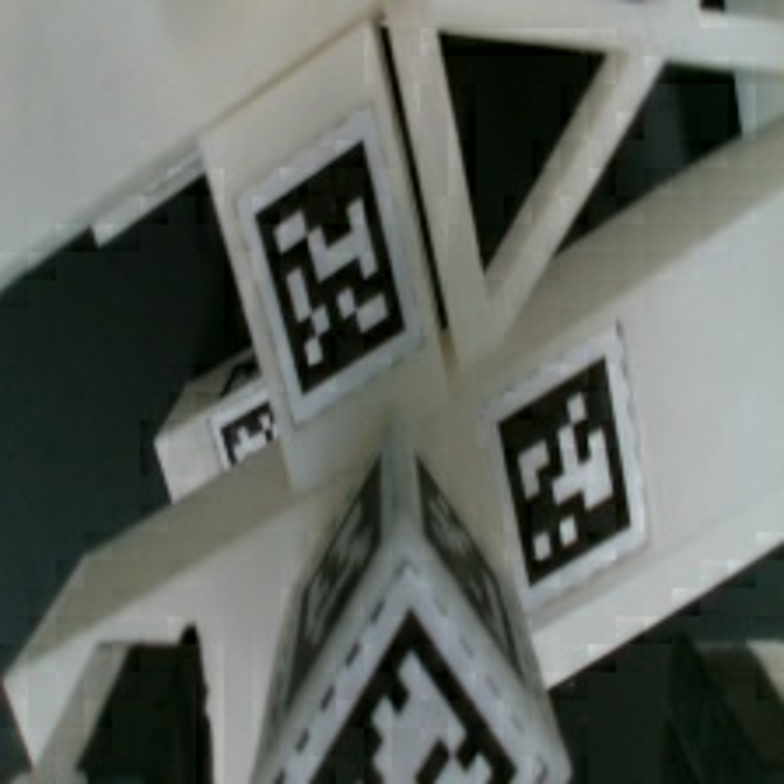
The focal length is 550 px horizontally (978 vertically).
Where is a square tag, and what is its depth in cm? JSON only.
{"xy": [323, 246], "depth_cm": 9.7}
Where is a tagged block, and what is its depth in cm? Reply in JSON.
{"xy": [404, 656], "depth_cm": 7.3}
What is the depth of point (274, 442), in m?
0.13
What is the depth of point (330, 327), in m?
0.10
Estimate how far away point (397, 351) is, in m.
0.10
